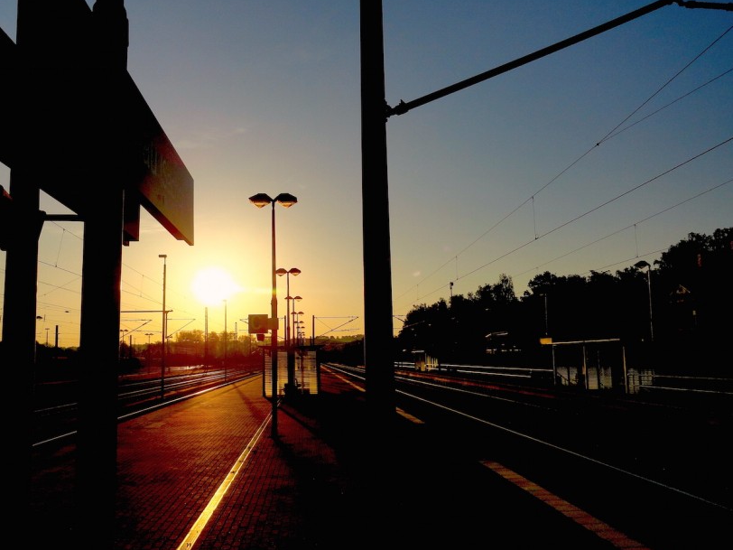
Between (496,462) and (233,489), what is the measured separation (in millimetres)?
5115

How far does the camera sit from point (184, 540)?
585 centimetres

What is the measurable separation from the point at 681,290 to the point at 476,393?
120 ft

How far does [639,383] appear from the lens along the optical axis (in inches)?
992

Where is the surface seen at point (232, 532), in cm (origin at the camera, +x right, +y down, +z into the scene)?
(-163, 313, 615)

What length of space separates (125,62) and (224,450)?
1035 centimetres

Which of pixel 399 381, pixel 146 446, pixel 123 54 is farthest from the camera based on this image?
pixel 399 381

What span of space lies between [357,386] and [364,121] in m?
34.8

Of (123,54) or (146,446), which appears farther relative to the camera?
(146,446)

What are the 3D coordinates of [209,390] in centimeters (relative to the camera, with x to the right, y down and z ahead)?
(-1091, 804, 3518)

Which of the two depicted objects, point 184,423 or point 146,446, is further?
point 184,423

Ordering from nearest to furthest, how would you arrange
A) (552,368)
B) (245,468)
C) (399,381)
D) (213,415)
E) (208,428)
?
(245,468) < (208,428) < (213,415) < (552,368) < (399,381)

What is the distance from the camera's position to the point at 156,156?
14.7 feet

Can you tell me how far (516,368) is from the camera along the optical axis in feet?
138

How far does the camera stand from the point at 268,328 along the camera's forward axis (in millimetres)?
17743

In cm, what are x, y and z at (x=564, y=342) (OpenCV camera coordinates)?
(1123, 388, 3031)

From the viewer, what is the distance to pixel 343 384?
4100 cm

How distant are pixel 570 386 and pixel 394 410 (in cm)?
3016

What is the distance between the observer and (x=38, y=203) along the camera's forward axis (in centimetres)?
280

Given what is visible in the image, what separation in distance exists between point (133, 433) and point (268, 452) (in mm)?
5861

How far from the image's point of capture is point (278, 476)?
9.26m

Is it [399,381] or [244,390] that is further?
[399,381]

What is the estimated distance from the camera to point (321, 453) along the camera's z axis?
11.4m
